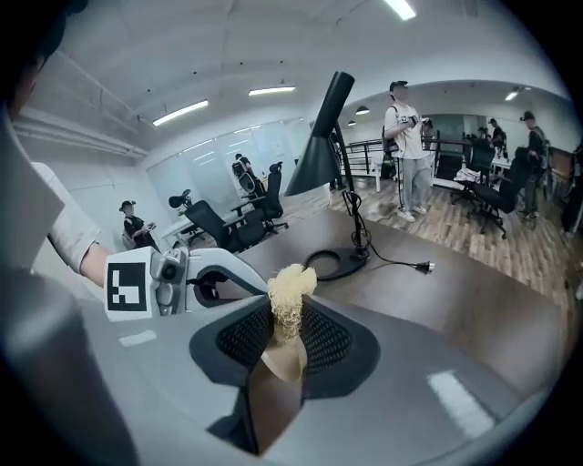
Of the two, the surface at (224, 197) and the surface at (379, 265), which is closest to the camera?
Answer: The surface at (379, 265) is closest.
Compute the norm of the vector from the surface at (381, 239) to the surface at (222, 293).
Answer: That's roughly 0.64 m.
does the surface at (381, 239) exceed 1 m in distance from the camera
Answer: no
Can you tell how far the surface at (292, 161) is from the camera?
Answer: Maybe 4.45 m.
